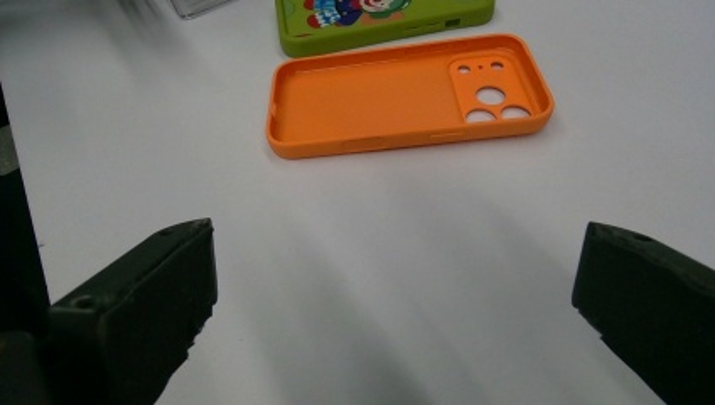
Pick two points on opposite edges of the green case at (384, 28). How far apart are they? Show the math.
Real size ~ 12.4 cm
Edge pixels: (279, 28), (457, 28)
Size in pixels = 457 - 279 = 178 px
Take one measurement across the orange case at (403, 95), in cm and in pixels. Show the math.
Real size ~ 15.8 cm
Edge pixels: (271, 110), (542, 81)
Size in pixels = sqrt((542 - 271)**2 + (110 - 81)**2) = 273 px
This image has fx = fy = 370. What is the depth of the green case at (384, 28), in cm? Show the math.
Distance = focal length * real size / size in pixels = 370 * 12.4 / 178 = 25.8 cm
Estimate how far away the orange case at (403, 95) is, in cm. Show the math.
Distance = focal length * real size / size in pixels = 370 * 15.8 / 273 = 21.4 cm
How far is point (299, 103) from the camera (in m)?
0.224
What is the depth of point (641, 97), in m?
0.204
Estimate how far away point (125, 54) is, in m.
0.274
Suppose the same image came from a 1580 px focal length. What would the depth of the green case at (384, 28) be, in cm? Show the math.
Distance = focal length * real size / size in pixels = 1580 * 12.4 / 178 = 110.1 cm
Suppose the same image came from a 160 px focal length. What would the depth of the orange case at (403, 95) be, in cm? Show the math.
Distance = focal length * real size / size in pixels = 160 * 15.8 / 273 = 9.3 cm
